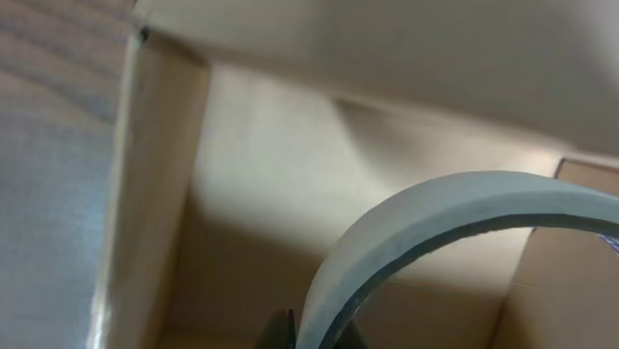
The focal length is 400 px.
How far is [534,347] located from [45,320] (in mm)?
242

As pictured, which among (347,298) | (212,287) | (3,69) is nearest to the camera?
(347,298)

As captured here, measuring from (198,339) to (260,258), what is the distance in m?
0.053

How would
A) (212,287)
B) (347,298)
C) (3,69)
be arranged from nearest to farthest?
(347,298) → (3,69) → (212,287)

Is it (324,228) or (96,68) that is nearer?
(96,68)

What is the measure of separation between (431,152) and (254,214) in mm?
92

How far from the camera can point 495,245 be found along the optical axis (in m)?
0.214

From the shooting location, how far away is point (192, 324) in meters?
0.199

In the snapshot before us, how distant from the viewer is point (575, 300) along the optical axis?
0.178 meters

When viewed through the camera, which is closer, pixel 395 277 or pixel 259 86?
pixel 259 86

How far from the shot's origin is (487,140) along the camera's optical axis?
0.655 feet

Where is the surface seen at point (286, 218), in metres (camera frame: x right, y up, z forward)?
(-0.011, -0.022, 0.194)

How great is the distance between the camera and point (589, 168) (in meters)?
0.192

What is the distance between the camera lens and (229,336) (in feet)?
0.667

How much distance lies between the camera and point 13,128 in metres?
0.168

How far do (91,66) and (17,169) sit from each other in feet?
0.187

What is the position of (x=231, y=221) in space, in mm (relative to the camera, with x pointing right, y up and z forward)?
(-38, -23, 190)

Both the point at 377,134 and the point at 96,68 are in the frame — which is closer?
the point at 96,68

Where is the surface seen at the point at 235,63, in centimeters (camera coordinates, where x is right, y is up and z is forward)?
(-3.2, 4.8, 17.4)

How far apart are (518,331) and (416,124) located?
12.4 cm

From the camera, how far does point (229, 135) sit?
0.181 m

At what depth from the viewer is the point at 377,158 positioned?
194 mm

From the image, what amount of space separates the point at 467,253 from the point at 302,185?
0.327ft
